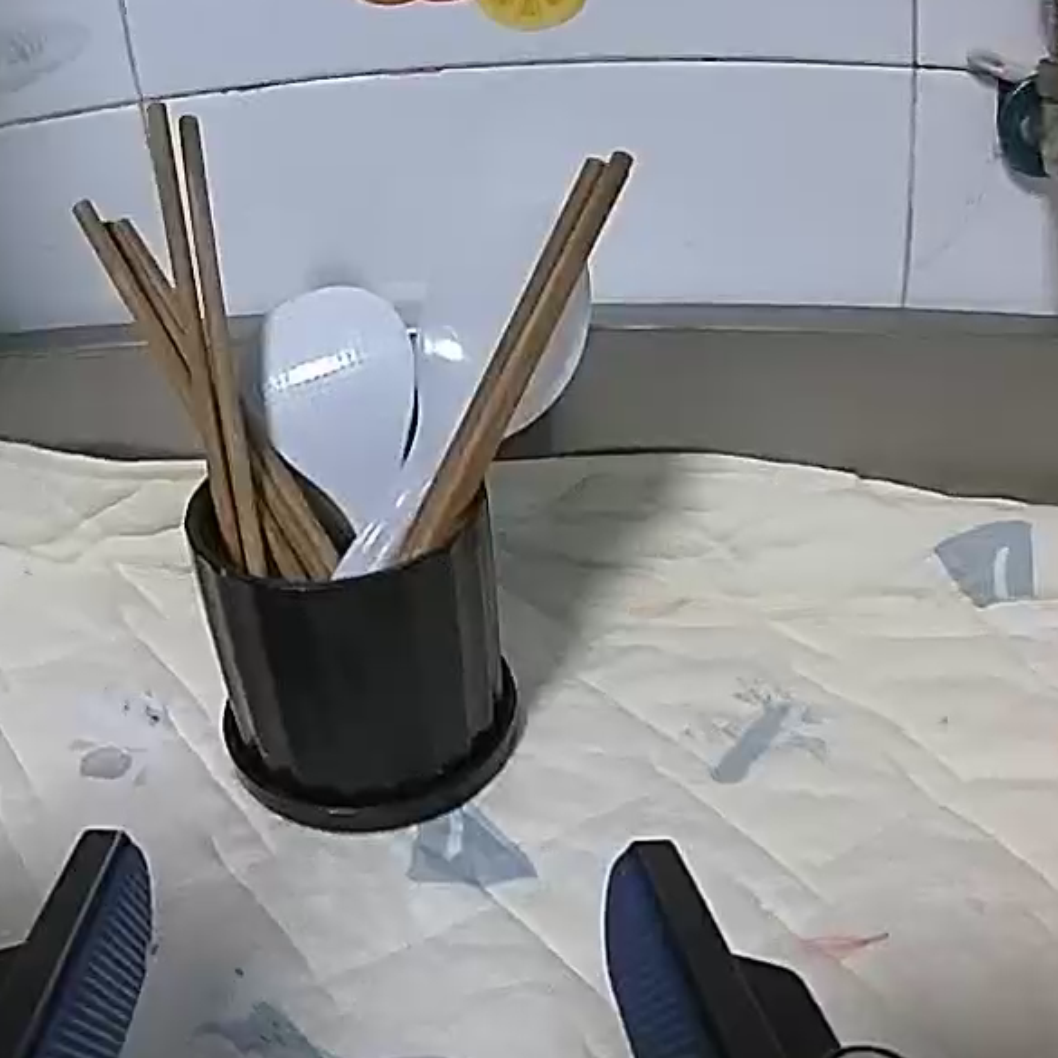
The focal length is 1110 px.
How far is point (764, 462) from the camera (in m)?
0.463
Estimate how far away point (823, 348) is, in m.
0.431
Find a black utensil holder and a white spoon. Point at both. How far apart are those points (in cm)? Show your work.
Black utensil holder: at (369, 697), depth ≈ 36.1 cm
White spoon: at (340, 353), depth ≈ 40.7 cm
Offset in the image plane ≈ 12.2 cm
Depth offset = 40.7 - 36.1 = 4.6 cm
Total distance = √(offset in the image plane² + depth offset²) = √(12.2² + 4.6²) = 13.0 cm
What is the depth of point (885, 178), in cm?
40.8
